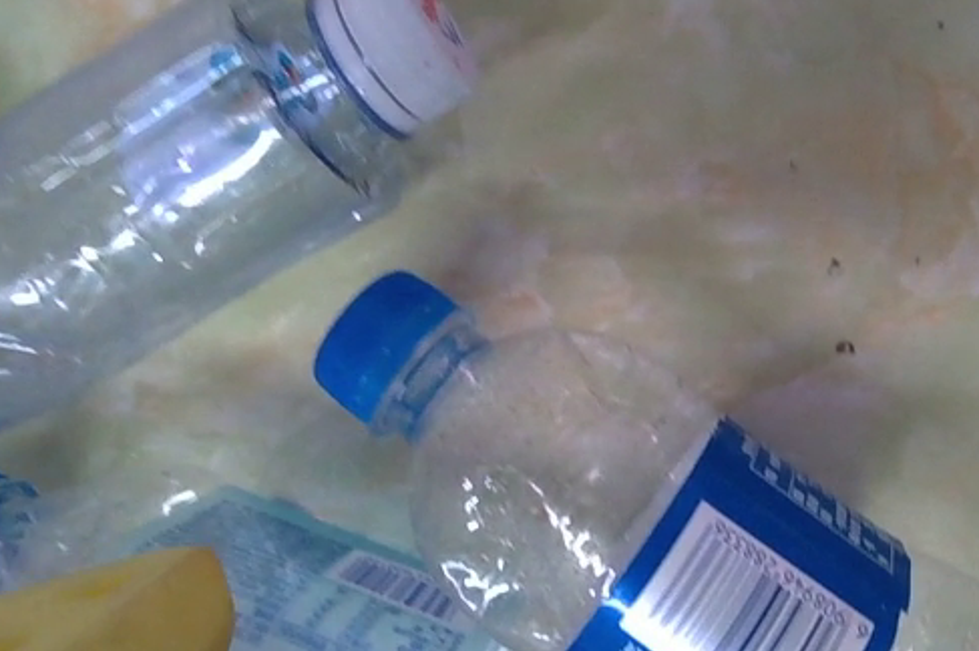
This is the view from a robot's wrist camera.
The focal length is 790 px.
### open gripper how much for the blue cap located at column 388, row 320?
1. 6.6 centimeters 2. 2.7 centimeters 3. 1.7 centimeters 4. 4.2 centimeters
3

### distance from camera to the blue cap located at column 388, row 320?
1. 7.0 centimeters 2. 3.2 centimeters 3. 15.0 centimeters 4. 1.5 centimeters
3

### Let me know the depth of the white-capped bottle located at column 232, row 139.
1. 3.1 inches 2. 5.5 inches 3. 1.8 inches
2

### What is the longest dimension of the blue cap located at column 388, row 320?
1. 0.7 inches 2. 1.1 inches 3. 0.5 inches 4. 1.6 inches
2

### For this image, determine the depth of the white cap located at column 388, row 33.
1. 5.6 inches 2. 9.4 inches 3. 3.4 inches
1

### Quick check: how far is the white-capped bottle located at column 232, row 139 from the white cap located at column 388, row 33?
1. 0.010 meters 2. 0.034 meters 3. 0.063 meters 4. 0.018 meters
2

